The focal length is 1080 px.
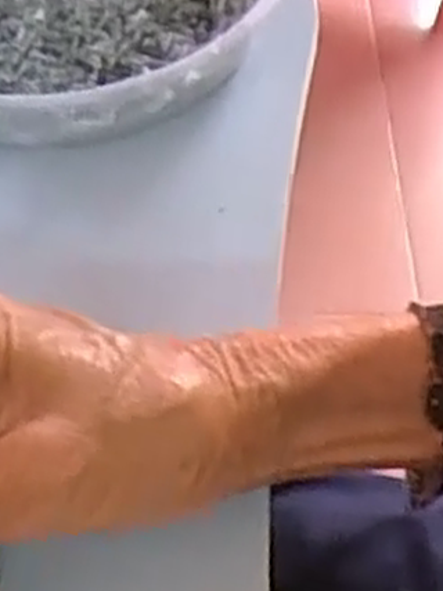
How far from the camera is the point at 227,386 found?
10.65 inches

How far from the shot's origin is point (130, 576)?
0.968ft

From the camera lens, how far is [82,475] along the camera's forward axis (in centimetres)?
25.0

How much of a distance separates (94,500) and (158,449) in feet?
0.063

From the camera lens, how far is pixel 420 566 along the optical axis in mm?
434

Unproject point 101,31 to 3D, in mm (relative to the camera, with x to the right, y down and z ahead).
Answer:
(-46, -102, 413)

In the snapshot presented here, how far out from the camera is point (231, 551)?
297 millimetres

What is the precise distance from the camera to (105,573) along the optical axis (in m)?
0.295

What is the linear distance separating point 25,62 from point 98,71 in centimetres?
3.0

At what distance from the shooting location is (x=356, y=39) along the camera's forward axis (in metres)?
1.536

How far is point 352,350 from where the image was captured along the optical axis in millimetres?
284

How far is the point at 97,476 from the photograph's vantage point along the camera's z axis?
252 mm

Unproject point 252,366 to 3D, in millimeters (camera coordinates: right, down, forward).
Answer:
(8, 18, 278)

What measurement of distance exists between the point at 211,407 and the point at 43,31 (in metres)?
0.211

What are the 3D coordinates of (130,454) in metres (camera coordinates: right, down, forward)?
(-0.021, 0.037, 0.256)
